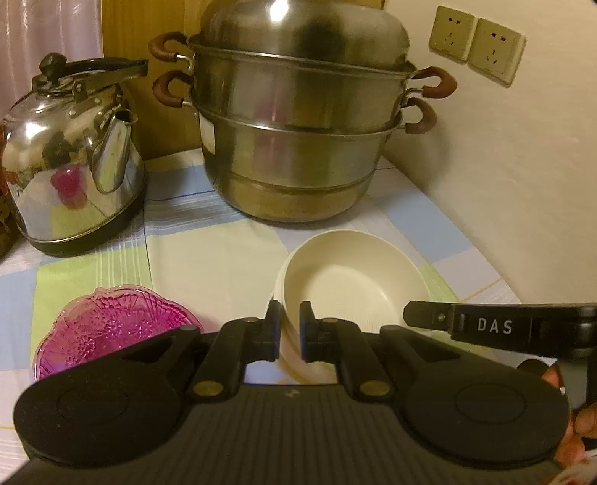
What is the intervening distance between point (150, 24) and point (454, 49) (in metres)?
0.476

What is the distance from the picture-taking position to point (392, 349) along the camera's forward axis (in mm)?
83

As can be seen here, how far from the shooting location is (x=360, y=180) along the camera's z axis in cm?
34.6

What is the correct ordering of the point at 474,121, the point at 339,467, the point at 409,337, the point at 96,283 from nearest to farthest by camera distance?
the point at 339,467 < the point at 409,337 < the point at 96,283 < the point at 474,121

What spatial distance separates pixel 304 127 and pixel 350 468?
271 millimetres

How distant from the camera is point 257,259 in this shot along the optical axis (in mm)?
336

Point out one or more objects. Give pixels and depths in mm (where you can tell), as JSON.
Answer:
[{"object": "cream bowls", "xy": [352, 279], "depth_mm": 230}, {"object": "steamer pot", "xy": [299, 140], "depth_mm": 272}, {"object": "magenta glass dish", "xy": [108, 332]}, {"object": "desk", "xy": [207, 255], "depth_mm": 330}, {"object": "kettle", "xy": [70, 167], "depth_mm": 232}]

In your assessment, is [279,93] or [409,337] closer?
[409,337]

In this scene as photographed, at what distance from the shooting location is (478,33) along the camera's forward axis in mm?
275

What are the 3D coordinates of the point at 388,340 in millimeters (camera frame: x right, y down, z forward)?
(30, 33, 89)

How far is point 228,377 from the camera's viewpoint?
2.55 inches

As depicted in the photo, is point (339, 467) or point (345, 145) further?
point (345, 145)

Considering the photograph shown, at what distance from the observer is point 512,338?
8.8 centimetres

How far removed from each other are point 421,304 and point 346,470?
0.520ft

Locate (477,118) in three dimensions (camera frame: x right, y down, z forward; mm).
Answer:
(282, -192, 351)

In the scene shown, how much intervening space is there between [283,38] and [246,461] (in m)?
0.274

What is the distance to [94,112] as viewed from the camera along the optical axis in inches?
8.89

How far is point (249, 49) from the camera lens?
21.4 centimetres
